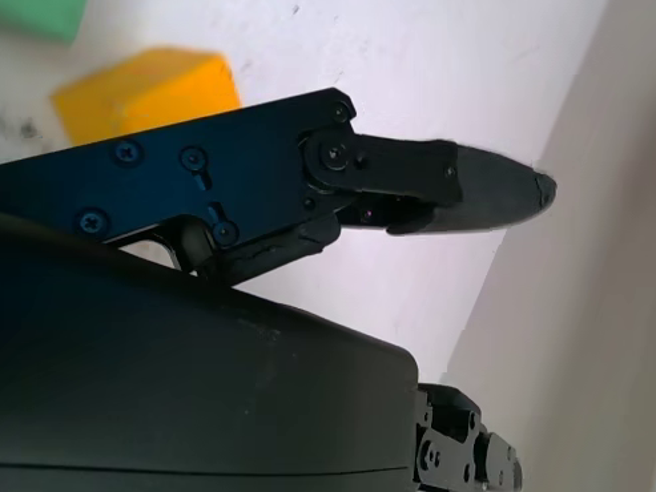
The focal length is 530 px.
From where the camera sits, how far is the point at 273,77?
29.2 centimetres

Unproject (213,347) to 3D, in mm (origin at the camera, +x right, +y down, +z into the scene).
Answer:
(-14, 12, 65)

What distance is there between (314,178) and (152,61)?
0.155 metres

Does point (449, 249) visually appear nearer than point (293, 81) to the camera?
No

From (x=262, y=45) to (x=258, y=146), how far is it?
214 mm

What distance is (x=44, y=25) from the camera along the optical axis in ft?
0.497

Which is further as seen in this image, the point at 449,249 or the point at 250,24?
the point at 449,249

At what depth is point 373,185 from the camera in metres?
0.094

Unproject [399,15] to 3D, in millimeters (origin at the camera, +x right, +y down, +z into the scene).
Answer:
(52, -168, 370)

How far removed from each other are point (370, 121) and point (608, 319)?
628 mm

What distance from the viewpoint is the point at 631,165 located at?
934 mm

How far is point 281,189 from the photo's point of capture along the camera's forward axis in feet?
0.286

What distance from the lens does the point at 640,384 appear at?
2.404ft

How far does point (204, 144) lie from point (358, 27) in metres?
0.289

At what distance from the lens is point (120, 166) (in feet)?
0.247

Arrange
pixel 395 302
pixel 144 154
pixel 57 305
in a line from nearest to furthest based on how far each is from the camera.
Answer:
pixel 57 305 → pixel 144 154 → pixel 395 302

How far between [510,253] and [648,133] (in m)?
0.451

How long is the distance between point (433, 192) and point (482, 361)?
0.693 m

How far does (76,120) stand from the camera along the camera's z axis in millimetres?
203

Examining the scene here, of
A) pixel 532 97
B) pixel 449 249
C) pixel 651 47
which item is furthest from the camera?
pixel 651 47

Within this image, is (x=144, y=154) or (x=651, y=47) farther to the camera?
(x=651, y=47)

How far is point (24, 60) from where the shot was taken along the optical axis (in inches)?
7.66

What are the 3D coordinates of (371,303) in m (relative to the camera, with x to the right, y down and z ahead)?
(0.039, 0.050, 0.455)
